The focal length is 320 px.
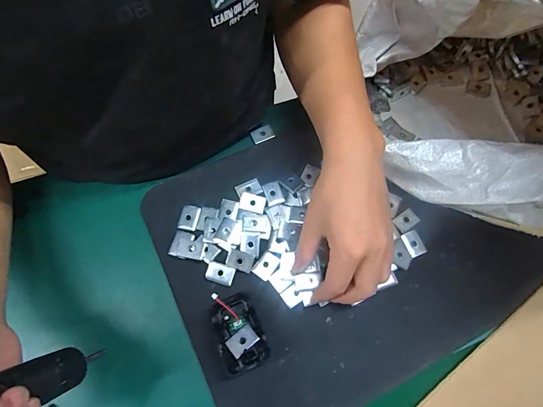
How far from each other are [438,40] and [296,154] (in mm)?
200

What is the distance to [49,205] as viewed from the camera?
1.232 ft

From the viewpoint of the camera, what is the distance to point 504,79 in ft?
1.437

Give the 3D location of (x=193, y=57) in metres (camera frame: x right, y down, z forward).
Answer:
(-0.055, -0.103, 0.235)

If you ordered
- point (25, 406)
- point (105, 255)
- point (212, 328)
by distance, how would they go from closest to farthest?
point (25, 406) < point (212, 328) < point (105, 255)

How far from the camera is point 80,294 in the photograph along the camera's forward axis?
13.79 inches

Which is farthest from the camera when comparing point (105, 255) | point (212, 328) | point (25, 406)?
point (105, 255)

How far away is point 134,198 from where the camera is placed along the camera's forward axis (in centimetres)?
37.3

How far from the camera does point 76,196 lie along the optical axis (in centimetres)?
37.6

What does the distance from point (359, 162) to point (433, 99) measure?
0.235m

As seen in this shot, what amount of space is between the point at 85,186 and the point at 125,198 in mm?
49

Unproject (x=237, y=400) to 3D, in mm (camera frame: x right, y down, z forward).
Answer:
(-32, 187, 301)

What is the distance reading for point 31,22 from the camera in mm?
183

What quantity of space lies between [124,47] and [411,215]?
318 millimetres

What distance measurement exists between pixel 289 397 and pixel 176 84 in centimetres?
29.4

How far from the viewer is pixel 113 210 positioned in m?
0.371

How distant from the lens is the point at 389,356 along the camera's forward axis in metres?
0.325

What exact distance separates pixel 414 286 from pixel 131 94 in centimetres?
32.4

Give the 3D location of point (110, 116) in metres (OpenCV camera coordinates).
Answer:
(-0.126, -0.068, 0.259)

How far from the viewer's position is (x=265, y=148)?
40.2 centimetres

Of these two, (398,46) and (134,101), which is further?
(398,46)

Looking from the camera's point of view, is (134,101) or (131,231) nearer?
(134,101)

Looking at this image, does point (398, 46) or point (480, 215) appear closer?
point (480, 215)
